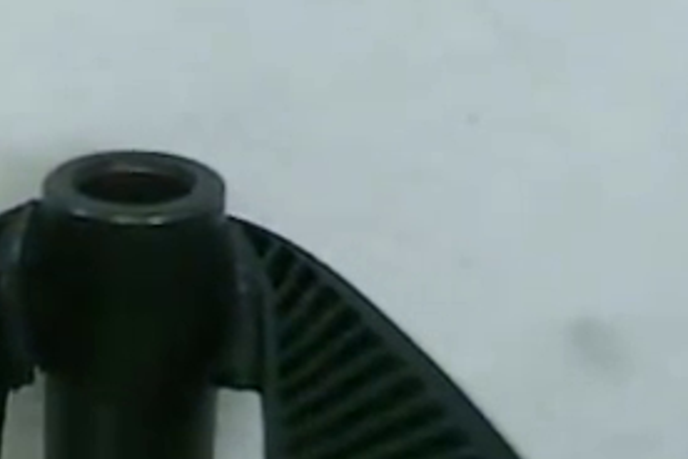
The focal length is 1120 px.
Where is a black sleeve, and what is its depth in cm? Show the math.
Location: (125, 387)
Edge pixels: (21, 340), (230, 340)
Size in the image = 230 - 21 = 209 px
True size ≈ 2.2 cm
Depth = focal length · true size / size in the image = 1120 · 2.2 / 209 = 11.8 cm
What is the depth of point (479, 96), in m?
0.137
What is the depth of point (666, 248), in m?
0.138
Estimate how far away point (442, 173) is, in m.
0.138
